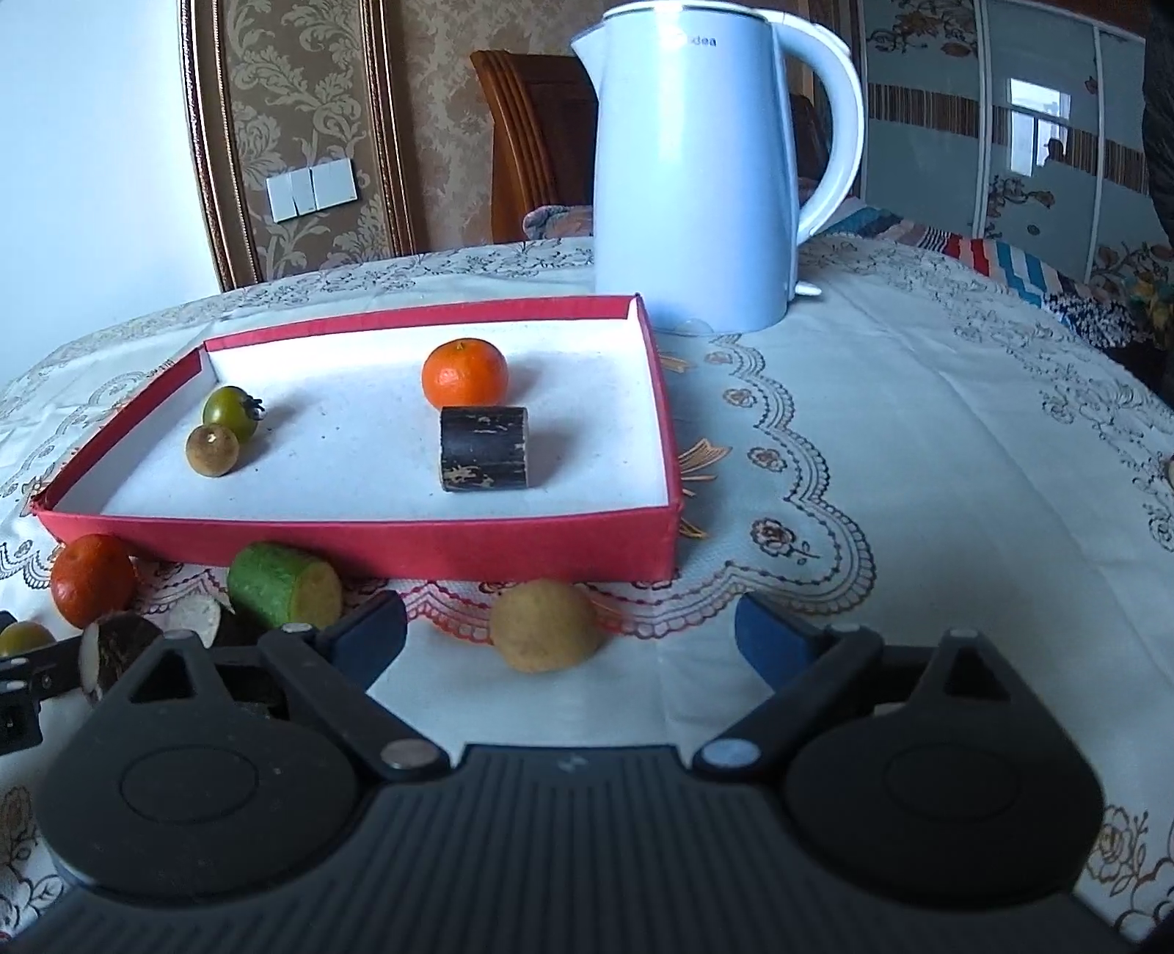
The green tomato at column 230, row 409 lies at a distance from the white electric kettle at column 703, row 227 of about 12.2 inches.
The estimated width of the small tan round fruit at column 544, row 627 is 1.2 inches.
The distance between the lens and the white electric kettle at column 703, row 227 is 12.9 inches.
